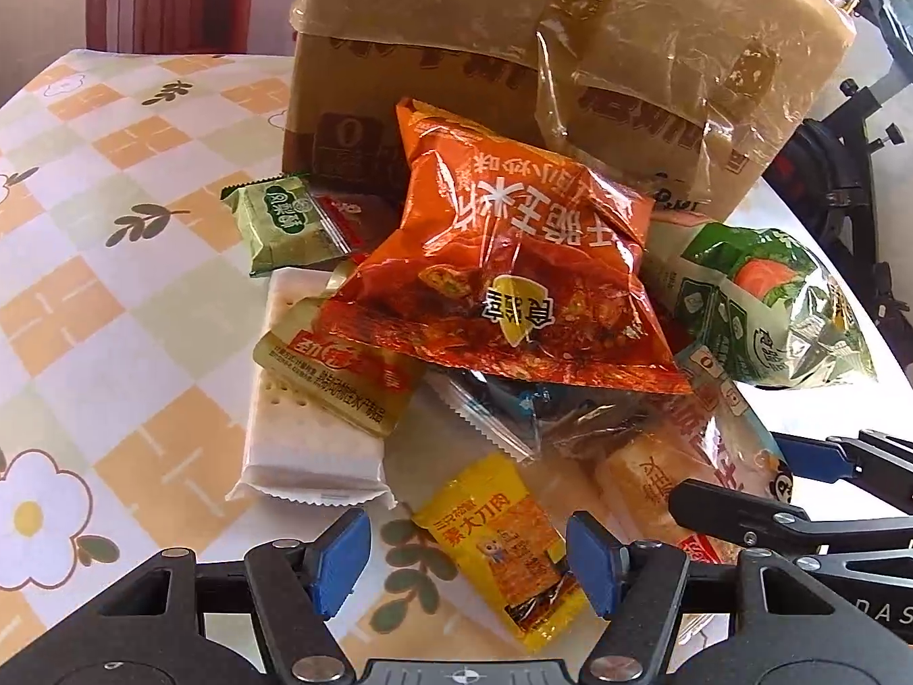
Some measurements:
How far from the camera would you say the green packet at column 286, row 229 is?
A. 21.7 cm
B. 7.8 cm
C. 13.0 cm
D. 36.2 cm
A
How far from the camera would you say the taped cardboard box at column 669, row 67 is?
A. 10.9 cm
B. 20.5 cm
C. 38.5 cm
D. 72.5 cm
B
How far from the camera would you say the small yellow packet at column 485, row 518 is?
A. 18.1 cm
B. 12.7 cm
A
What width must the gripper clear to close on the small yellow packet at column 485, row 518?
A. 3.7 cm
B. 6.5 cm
A
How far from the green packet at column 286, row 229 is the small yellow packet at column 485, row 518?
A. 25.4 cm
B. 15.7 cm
B
